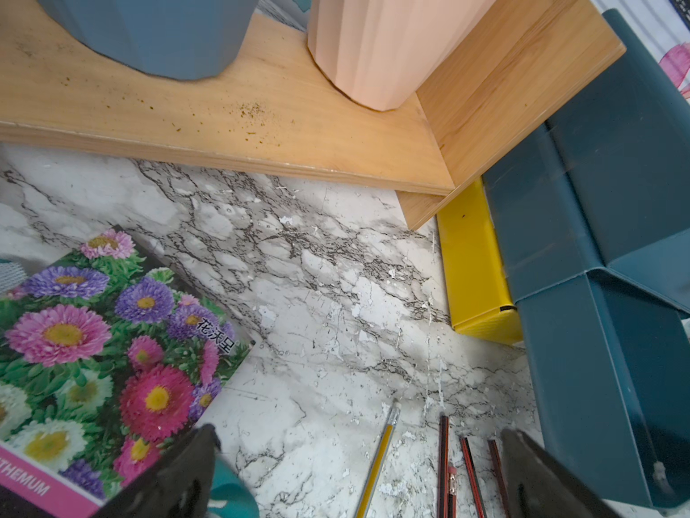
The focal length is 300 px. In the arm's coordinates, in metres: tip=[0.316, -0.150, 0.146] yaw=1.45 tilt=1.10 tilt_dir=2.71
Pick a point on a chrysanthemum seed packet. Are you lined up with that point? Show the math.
Chrysanthemum seed packet: pixel (73, 378)
Spot straight below the gripper: (248, 456)
Gap right in the image ≈ -0.095 m
Gap up in the image ≈ 0.029 m
Image right, in the arm's axes = (cos(yaw), sin(yaw)) = (cos(1.45), sin(1.45)) = (0.121, 0.993)
Image up, in the arm's axes = (-sin(yaw), cos(yaw)) = (-0.993, 0.121)
Move = gap right × image right + gap up × image up = -0.095 × (0.121, 0.993) + 0.029 × (-0.993, 0.121) = (-0.040, -0.091) m
Target = tip + move = (0.316, -0.150) + (-0.040, -0.091) = (0.276, -0.241) m
Length of the move = √((-0.040)² + (-0.091)²) = 0.099 m
Lined up (within 0.02 m)? 0.099 ≥ 0.02, so no
